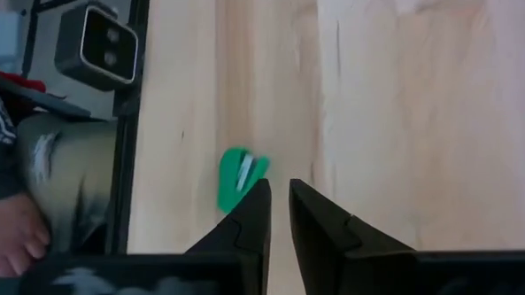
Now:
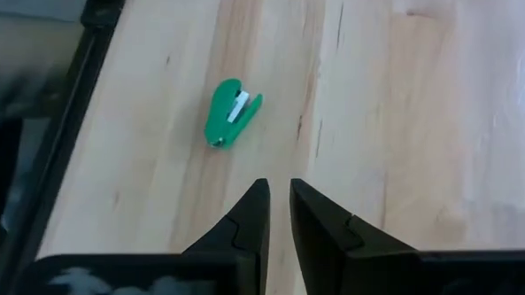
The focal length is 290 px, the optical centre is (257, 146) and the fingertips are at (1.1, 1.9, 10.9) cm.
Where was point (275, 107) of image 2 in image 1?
[281, 164]
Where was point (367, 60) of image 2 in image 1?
[376, 82]
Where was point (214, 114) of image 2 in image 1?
[223, 185]
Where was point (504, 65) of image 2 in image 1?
out of view
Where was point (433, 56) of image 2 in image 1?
[458, 53]
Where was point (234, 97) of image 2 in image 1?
[239, 164]
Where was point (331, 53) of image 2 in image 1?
[334, 86]
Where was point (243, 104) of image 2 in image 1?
[248, 170]
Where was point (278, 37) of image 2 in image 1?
[275, 85]
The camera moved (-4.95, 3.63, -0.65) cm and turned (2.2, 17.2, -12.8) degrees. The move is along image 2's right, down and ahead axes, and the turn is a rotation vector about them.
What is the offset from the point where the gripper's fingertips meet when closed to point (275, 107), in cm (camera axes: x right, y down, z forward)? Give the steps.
Match in image 1: (281, 164)
Lens distortion: small
Corrected for the turn = (281, 164) rotated by (-2.2, -17.2, 12.8) degrees = (187, 171)
Disparity in x = 187 - 275 = -88 px
Pixels from centre = 187 - 257 = -70 px
Depth = (focal length × move right - pixels from centre × move ahead) / disparity = (290 × (-4.95) - (-70) × (-0.65)) / (-88) = (-1435.5 - 45.5) / (-88) = -1481 / (-88) = 16.8 cm
Right of the camera = (x - centre x) × depth / focal length = (275 - 257) × 16.8 / 290 = 1.0 cm
Down from the camera = (y - centre y) × depth / focal length = (107 - 146) × 16.8 / 290 = -2.3 cm
Offset = (right, down, depth) - fingertips = (1.0, -2.3, 16.8) - (1.1, 1.9, 10.9) = (-0.1, -4.2, 5.9) cm
Between the fingers? no
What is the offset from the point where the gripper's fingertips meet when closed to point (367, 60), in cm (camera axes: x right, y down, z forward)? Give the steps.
Match in image 1: (376, 82)
Lens distortion: small
Corrected for the turn = (376, 82) rotated by (-2.2, -17.2, 12.8) degrees = (292, 114)
Disparity in x = 292 - 367 = -75 px
Pixels from centre = 292 - 257 = 35 px
Depth = (focal length × move right - pixels from centre × move ahead) / disparity = (290 × (-4.95) - 35 × (-0.65)) / (-75) = (-1435.5 - (-22.75)) / (-75) = -1412.75 / (-75) = 18.8 cm
Right of the camera ≈ 7.3 cm
Down from the camera ≈ -5.7 cm
Offset = (right, down, depth) - fingertips = (7.3, -5.7, 18.8) - (1.1, 1.9, 10.9) = (6.2, -7.6, 7.9) cm
Between the fingers? no
